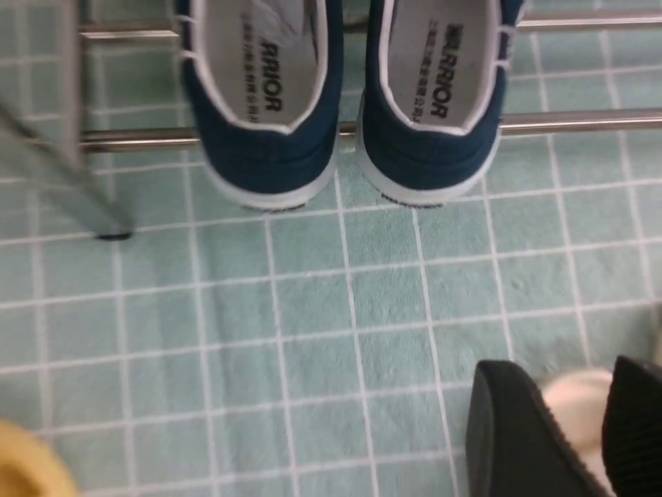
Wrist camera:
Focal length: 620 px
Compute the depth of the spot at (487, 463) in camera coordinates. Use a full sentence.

Relative to the camera, the spot at (487, 463) sits at a depth of 0.090 metres.

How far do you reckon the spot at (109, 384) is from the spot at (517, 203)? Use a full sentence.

A straight line from the spot at (109, 384) to the spot at (517, 203) would be 0.284 metres long.

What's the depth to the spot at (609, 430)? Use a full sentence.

Measured from the camera, the spot at (609, 430) is 0.113 metres away.

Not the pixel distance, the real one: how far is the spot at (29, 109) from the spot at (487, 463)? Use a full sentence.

The distance from the spot at (29, 109) to the spot at (487, 463) is 0.401 metres.

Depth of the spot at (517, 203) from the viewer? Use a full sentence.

The z-distance from the camera to the spot at (517, 203) is 0.412 metres.

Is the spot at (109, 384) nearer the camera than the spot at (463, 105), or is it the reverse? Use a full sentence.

Between the spot at (463, 105) and the spot at (109, 384), the nearer to the camera turns out to be the spot at (463, 105).

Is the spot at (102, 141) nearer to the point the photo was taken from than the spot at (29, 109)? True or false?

true

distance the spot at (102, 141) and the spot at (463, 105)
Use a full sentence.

A straight line from the spot at (102, 141) to the spot at (463, 105) would be 0.185 metres long.

